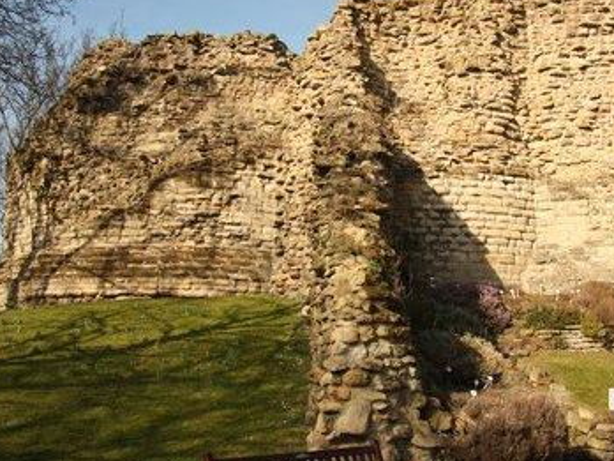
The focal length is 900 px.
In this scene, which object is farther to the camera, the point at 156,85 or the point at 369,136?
the point at 156,85

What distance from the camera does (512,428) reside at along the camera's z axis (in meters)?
11.3

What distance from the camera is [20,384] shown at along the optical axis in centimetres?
1389

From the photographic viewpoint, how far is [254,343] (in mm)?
16346

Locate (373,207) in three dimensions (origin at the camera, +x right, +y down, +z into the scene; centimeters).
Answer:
(113, -39, 1534)

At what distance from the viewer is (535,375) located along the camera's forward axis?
15.7 meters

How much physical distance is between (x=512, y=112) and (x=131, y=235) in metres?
9.76

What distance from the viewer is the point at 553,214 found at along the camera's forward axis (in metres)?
20.8

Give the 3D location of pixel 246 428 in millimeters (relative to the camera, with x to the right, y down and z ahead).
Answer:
(-826, 2700, 12403)

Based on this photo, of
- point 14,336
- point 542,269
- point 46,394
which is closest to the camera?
point 46,394

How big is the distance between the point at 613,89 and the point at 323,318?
1108 centimetres

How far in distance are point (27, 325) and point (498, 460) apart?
10489 millimetres

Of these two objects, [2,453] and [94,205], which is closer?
[2,453]

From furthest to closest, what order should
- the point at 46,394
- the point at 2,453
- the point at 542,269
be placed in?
the point at 542,269, the point at 46,394, the point at 2,453

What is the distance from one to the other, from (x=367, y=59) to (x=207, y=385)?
11071 mm

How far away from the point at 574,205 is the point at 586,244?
965 mm

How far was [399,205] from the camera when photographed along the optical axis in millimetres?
20791

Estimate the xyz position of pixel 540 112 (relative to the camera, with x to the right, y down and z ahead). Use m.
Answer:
(5.65, -2.86, 21.53)

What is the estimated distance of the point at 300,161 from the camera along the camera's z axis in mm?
22226

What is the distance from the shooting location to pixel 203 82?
78.1 ft

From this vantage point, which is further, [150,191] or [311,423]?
[150,191]

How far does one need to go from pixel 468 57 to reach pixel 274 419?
39.7ft

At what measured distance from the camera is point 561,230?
20641 millimetres
